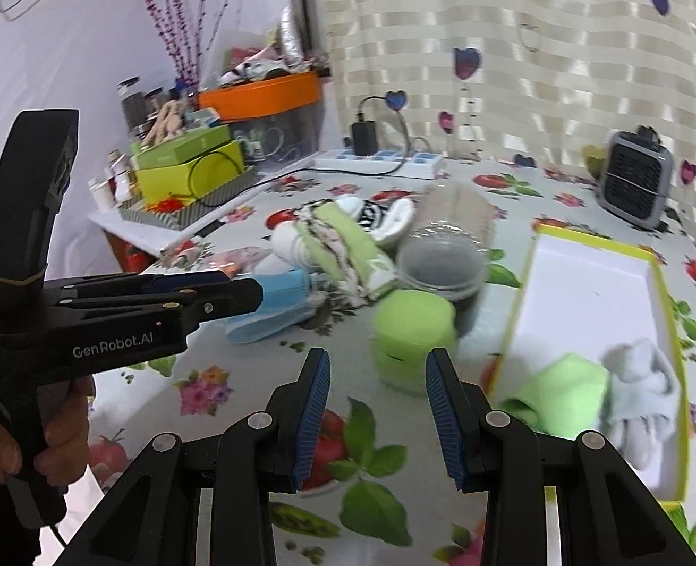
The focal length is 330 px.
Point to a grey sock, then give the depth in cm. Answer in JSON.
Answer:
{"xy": [643, 376], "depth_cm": 13.4}

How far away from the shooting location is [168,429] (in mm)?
222

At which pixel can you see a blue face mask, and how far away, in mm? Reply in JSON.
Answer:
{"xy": [281, 299], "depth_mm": 291}

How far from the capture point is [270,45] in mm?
587

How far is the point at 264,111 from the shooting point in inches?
23.80

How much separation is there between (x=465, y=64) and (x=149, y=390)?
67.1 centimetres

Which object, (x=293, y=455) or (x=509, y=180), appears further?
(x=509, y=180)

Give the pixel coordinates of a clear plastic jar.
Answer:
[446,248]

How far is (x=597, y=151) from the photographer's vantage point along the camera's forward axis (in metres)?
0.435

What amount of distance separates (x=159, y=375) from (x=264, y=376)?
0.116 meters

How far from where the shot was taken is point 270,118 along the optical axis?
0.650 meters

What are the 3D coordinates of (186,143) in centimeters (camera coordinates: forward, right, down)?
(54.9, -32.4, -27.0)

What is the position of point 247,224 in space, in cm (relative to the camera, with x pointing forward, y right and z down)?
(49.3, -15.8, -9.1)

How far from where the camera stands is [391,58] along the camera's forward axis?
1.770 feet

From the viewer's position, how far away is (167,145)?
23.06 inches

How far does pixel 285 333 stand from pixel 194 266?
0.212 m

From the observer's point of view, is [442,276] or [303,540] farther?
[442,276]

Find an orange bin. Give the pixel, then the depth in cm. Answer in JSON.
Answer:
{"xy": [265, 94], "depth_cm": 57.9}

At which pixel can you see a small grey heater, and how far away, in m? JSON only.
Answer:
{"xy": [635, 185], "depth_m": 0.319}

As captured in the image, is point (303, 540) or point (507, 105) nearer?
point (303, 540)

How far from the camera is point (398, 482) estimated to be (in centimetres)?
17.3

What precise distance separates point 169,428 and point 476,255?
0.288 meters

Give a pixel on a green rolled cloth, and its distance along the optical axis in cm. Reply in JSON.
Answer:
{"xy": [412, 334], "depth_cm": 19.3}
